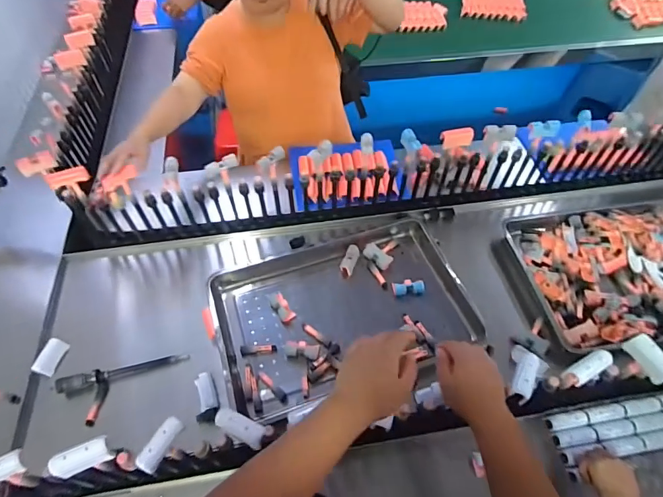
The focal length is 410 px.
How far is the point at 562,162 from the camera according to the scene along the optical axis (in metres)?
1.21

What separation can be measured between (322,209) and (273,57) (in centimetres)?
53.2

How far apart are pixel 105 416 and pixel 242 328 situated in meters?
0.34

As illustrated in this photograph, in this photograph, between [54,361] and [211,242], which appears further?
[211,242]

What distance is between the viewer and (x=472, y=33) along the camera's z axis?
2449mm

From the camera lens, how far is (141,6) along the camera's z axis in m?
1.92

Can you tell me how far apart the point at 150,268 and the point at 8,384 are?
0.45m

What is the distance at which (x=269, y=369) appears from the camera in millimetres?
924

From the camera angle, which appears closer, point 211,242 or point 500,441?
point 500,441

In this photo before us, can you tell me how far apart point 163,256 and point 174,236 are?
0.09 meters

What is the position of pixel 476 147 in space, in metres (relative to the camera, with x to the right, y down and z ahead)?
(0.387, -0.268, 1.090)

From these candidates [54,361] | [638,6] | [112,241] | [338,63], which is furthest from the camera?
[638,6]

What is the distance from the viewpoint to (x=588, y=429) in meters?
0.83

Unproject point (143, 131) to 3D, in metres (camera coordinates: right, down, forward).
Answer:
(-0.463, -0.286, 1.004)

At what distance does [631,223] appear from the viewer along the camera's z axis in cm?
113.5

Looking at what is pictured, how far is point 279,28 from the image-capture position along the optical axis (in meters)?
1.25

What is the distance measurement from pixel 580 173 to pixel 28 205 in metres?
1.83

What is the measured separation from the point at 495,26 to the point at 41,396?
272.9 cm

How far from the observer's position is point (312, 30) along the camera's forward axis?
1238 millimetres

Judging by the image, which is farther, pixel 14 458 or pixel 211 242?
pixel 211 242

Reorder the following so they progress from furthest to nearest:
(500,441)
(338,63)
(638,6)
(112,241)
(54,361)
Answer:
(638,6) → (338,63) → (112,241) → (54,361) → (500,441)

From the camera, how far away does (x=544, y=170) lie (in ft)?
4.01

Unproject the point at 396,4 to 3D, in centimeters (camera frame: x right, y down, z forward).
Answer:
(17.9, -66.6, 111.8)
